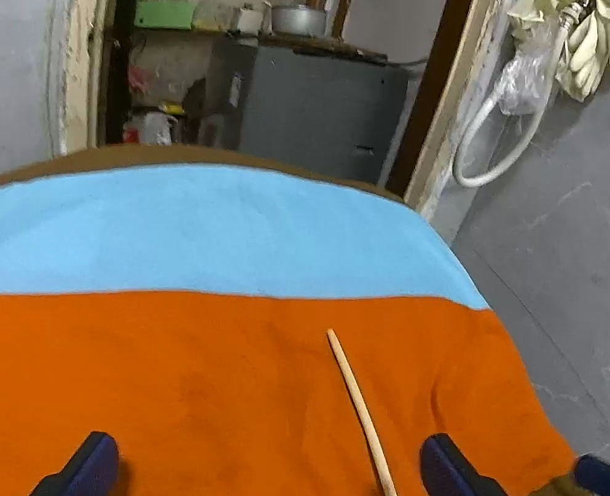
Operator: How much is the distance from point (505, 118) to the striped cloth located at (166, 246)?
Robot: 0.764 meters.
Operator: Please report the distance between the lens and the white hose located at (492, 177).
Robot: 0.720 meters.
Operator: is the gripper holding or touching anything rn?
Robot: The gripper isn't visibly holding anything; its dark fingertips are apart over the orange fabric.
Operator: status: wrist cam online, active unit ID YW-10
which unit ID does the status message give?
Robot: Unit ID YW-10
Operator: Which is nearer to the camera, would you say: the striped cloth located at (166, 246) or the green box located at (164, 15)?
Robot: The striped cloth.
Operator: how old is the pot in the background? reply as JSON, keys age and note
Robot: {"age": null, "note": "can't tell the pot's age from a photo"}
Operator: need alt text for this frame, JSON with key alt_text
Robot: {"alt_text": "A thin pale stick on an orange and light blue cloth, with a doorway and a grey wall behind"}
